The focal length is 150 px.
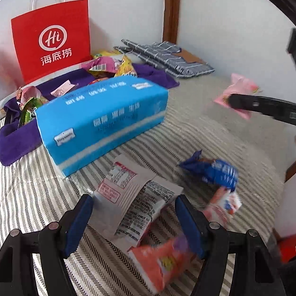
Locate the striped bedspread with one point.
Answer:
[6, 196]

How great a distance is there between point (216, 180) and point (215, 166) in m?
0.013

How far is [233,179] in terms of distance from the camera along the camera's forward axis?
0.422 feet

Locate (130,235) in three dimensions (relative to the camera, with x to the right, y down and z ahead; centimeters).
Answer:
(-1.3, 6.9, 9.9)

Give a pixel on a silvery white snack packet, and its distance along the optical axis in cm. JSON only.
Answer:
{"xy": [134, 203], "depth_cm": 10.7}

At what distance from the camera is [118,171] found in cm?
12.0

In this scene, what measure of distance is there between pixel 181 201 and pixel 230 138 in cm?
16.2

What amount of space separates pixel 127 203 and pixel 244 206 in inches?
5.10

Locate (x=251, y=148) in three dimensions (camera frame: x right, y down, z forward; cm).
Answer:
(17.3, -0.2, 19.7)

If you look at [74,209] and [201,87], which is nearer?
[74,209]

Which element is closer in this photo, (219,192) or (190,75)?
(219,192)

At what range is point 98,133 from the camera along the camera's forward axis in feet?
0.456

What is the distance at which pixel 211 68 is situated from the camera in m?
0.489

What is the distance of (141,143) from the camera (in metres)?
0.182

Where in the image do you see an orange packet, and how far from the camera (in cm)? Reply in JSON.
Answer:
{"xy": [160, 262], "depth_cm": 8.2}

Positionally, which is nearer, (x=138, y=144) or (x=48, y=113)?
(x=48, y=113)

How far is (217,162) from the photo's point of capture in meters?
0.140

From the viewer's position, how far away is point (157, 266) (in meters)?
0.081

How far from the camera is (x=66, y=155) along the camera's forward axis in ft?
0.400
